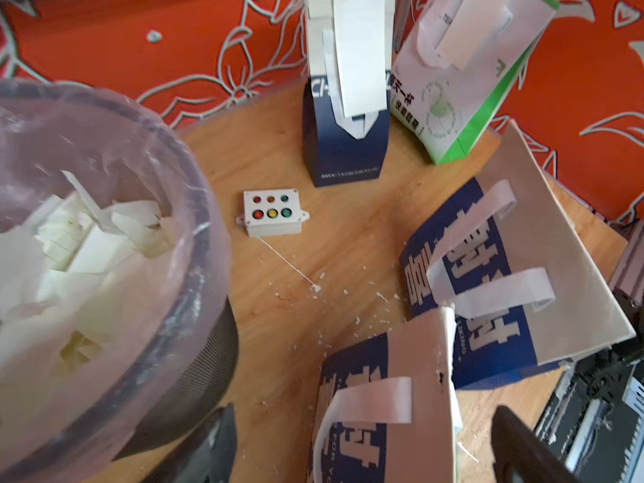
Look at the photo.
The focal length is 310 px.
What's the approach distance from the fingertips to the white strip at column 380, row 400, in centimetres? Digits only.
8.4
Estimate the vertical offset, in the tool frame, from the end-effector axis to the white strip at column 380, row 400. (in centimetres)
9.7 down
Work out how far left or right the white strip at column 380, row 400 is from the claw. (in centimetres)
1.2 to the right
